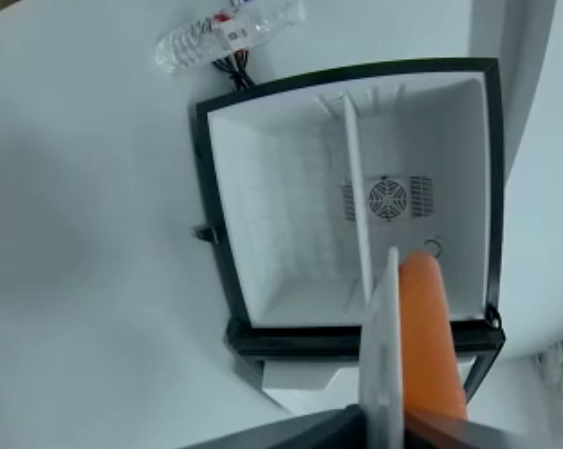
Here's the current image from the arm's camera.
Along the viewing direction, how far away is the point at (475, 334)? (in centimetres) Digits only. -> 31.5
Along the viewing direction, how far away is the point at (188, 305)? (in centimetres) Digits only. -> 41.6
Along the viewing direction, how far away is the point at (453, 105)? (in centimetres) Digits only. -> 38.7
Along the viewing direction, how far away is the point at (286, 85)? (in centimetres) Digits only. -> 40.6
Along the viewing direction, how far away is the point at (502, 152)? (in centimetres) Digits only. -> 30.0
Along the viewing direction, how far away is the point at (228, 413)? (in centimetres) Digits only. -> 43.4
